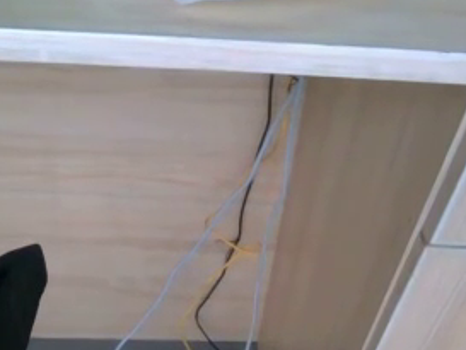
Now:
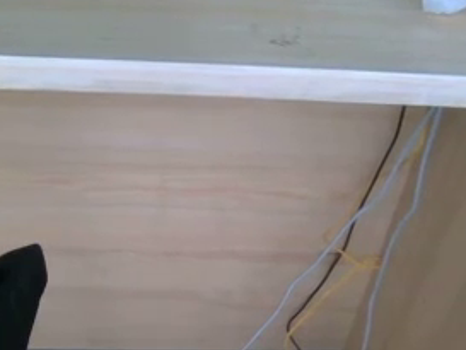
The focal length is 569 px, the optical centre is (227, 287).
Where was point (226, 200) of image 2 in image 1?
[112, 184]
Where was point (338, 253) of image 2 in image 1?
[235, 240]
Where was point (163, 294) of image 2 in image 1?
[66, 280]
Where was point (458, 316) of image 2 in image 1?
[312, 299]
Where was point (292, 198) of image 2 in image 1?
[179, 183]
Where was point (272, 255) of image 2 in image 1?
[168, 241]
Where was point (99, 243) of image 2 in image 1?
out of view
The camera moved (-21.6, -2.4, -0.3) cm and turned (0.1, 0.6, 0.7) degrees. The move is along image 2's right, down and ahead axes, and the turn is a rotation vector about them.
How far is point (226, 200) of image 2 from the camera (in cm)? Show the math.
Match in image 1: (112, 184)
Lens distortion: small
Corrected for the turn = (112, 184) rotated by (-0.1, -0.6, -0.7) degrees = (105, 186)
Parallax in x = 105 − 226 = -121 px
Pixels from centre = 105 − 227 = -122 px
Depth = (focal length × move right − pixels from centre × move ahead) ÷ parallax = (569 × (-21.6) − (-122) × (-0.3)) ÷ (-121) = (-12290.4 − 36.6) ÷ (-121) = -12327 ÷ (-121) = 101.9 cm
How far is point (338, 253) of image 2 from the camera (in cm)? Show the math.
Match in image 1: (235, 240)
Lens distortion: small
Corrected for the turn = (235, 240) rotated by (-0.1, -0.6, -0.7) degrees = (228, 241)
Parallax in x = 228 − 338 = -110 px
Pixels from centre = 228 − 227 = 1 px
Depth = (focal length × move right − pixels from centre × move ahead) ÷ parallax = (569 × (-21.6) − 1 × (-0.3)) ÷ (-110) = (-12290.4 − (-0.3)) ÷ (-110) = -12290.1 ÷ (-110) = 111.7 cm
